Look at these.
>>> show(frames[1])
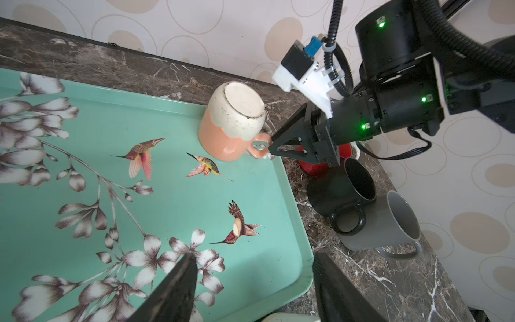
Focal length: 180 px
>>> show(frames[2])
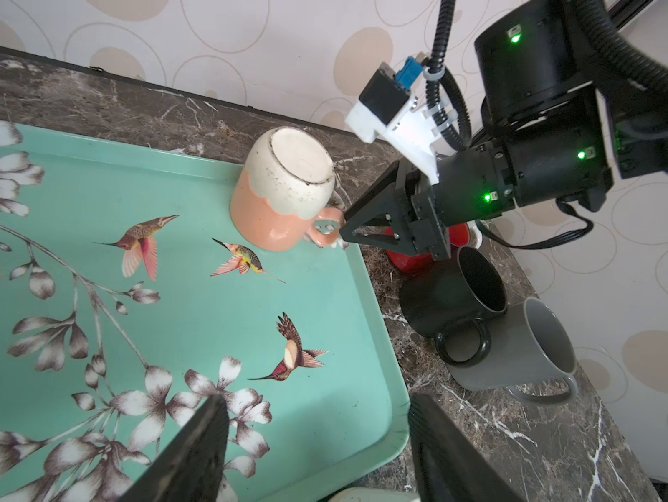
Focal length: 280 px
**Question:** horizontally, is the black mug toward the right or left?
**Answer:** right

